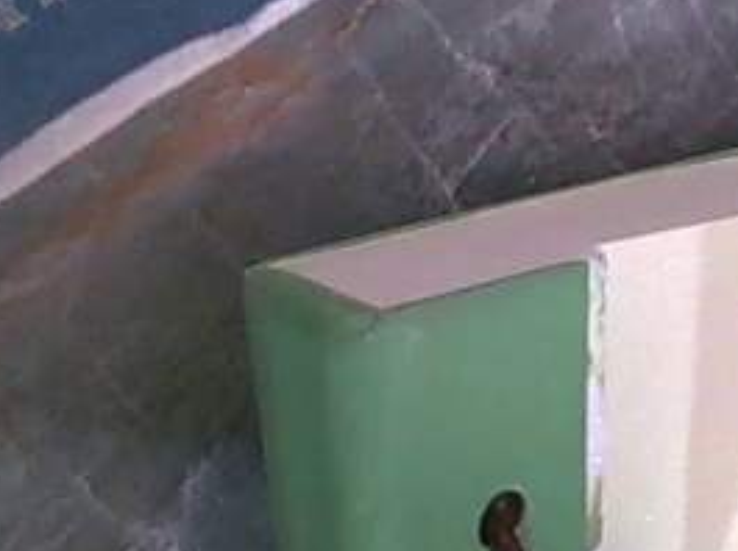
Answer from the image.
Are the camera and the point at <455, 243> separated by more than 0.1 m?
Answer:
No
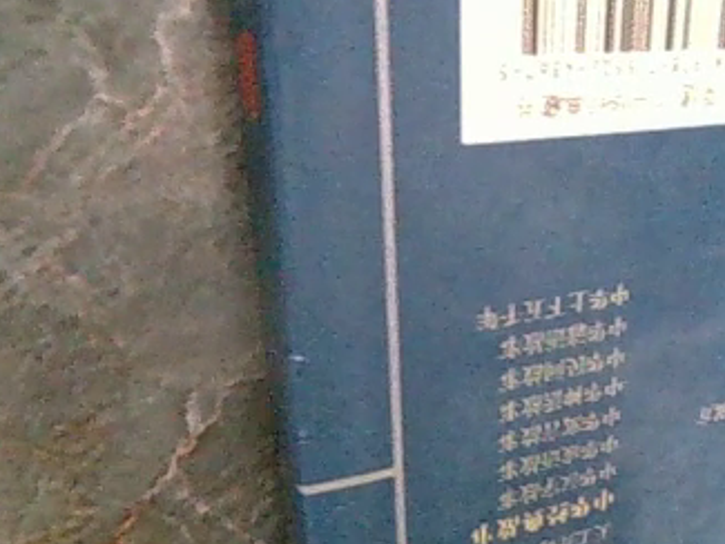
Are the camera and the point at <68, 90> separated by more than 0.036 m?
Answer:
Yes
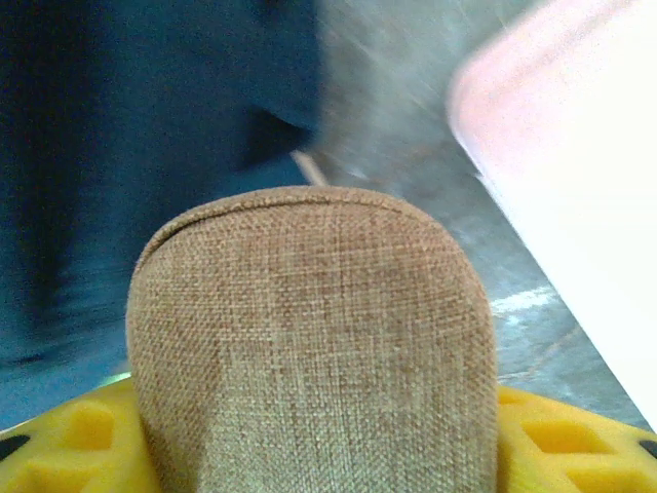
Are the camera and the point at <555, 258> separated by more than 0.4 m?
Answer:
No
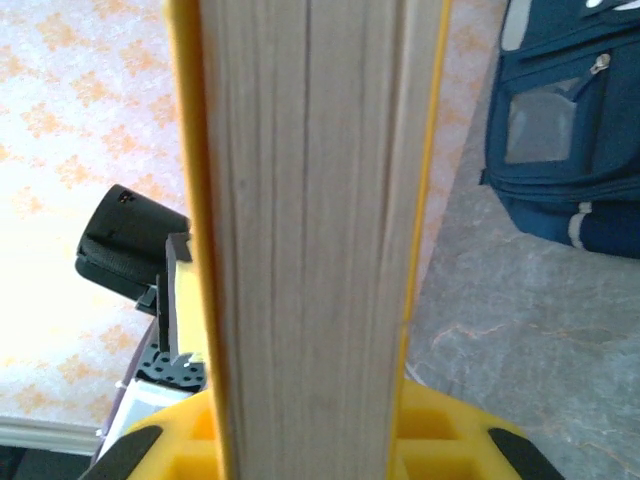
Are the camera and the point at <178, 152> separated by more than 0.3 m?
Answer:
Yes
